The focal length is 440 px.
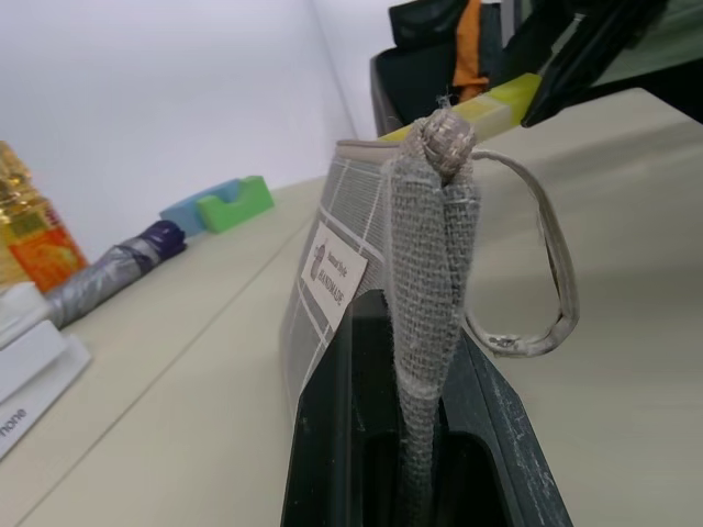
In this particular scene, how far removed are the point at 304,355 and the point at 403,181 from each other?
11.4cm

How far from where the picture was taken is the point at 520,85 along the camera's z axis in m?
0.21

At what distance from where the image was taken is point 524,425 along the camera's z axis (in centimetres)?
6.0

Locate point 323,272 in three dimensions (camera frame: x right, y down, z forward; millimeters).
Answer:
(-10, 2, 161)

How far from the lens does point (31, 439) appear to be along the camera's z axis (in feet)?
0.89

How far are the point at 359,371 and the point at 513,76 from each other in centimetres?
21.3

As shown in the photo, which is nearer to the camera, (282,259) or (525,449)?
(525,449)

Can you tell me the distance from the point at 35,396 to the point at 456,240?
339 millimetres

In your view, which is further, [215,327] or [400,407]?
[215,327]

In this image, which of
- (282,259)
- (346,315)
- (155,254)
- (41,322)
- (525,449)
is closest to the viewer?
(525,449)

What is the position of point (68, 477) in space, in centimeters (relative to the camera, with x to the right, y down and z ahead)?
(-14.6, 10.8, 22.2)

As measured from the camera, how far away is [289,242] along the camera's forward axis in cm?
45.4

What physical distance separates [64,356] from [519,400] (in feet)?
1.16

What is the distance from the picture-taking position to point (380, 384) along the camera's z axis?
0.06 meters

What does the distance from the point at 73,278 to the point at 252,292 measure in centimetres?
25.2

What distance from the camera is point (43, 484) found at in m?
0.22

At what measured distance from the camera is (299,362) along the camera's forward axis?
167mm

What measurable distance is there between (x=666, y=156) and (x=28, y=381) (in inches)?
18.73

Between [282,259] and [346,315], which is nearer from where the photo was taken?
[346,315]

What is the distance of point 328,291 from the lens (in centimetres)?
15.2

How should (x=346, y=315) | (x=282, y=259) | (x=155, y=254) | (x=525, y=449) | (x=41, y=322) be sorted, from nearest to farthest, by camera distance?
1. (x=525, y=449)
2. (x=346, y=315)
3. (x=41, y=322)
4. (x=282, y=259)
5. (x=155, y=254)

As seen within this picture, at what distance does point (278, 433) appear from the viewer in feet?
0.63

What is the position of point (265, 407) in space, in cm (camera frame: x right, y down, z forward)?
(-4.2, 6.9, 21.3)
